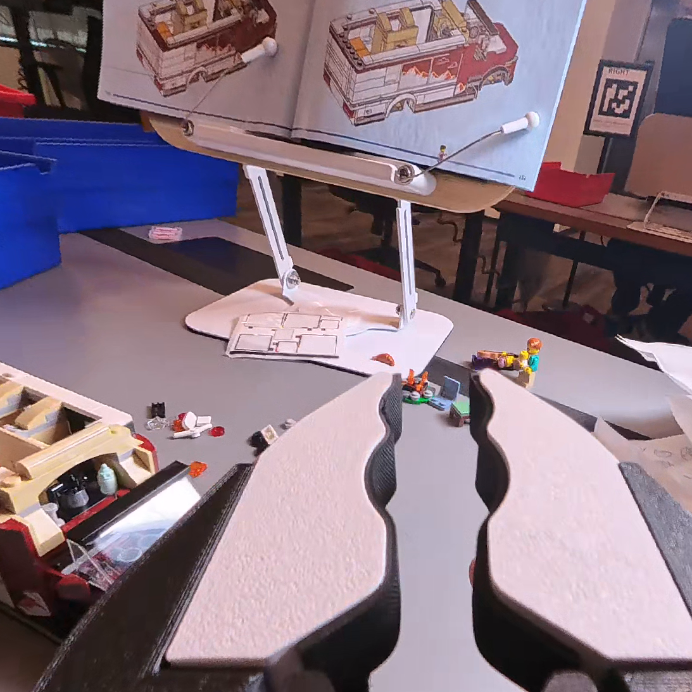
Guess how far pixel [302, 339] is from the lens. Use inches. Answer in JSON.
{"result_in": 18.5}

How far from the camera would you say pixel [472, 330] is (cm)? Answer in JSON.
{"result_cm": 53.6}

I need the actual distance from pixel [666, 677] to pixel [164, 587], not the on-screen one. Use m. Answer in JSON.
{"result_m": 0.067}

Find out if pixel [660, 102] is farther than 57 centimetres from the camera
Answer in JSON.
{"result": true}

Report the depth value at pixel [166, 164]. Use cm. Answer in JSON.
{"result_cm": 78.5}

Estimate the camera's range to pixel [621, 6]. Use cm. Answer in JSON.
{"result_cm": 390.5}

